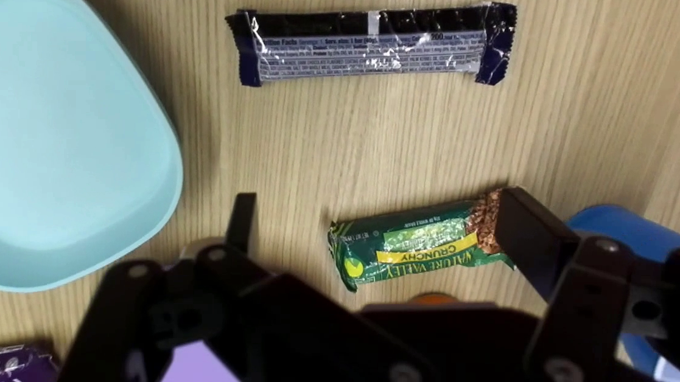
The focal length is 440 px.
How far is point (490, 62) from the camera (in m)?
0.256
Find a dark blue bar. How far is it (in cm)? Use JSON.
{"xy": [375, 45], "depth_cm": 25.1}
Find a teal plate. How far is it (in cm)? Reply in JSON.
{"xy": [37, 120], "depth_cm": 28.8}
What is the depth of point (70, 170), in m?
0.300
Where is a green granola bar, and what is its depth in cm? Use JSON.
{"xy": [418, 241], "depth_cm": 29.1}
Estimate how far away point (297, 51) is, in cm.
25.4
